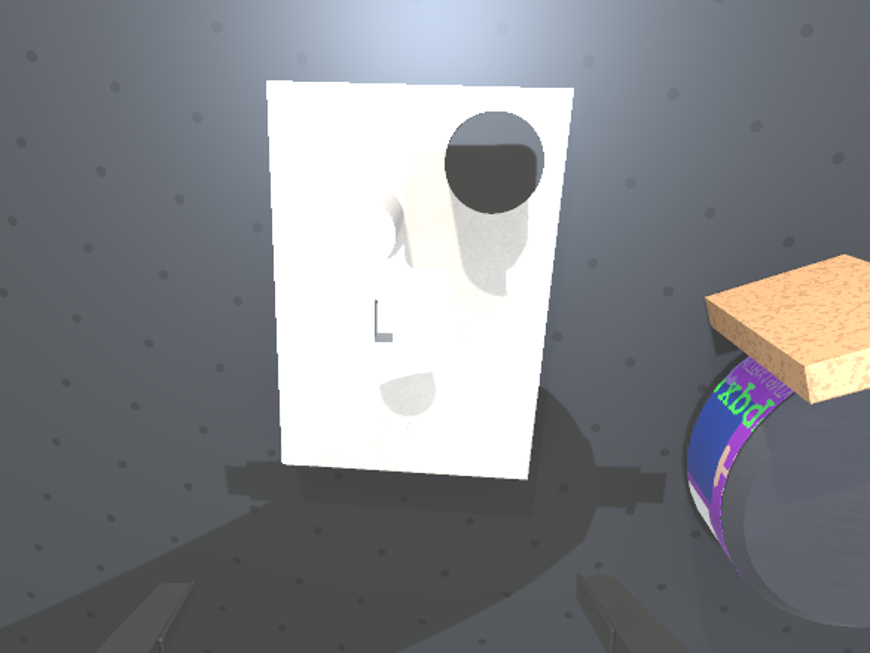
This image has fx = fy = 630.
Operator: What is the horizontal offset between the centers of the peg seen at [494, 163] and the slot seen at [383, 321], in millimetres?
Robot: Approx. 52mm.
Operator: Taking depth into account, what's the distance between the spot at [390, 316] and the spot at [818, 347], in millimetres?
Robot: Approx. 106mm.
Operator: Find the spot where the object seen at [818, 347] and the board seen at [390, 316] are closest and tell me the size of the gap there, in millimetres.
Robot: Approx. 46mm.
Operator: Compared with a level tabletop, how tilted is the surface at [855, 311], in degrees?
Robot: Approx. 90 deg.
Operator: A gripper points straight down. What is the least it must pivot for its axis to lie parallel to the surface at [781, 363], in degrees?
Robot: Approx. 0 deg.
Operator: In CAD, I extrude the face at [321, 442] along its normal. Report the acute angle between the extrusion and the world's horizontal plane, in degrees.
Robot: Approx. 90 deg.
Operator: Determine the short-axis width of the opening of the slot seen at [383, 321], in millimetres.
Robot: Approx. 5mm.
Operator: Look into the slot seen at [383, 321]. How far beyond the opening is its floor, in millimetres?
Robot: Approx. 9mm.
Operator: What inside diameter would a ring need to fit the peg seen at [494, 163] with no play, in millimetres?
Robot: Approx. 23mm.
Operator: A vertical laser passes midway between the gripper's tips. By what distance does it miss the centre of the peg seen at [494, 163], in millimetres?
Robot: Approx. 93mm.
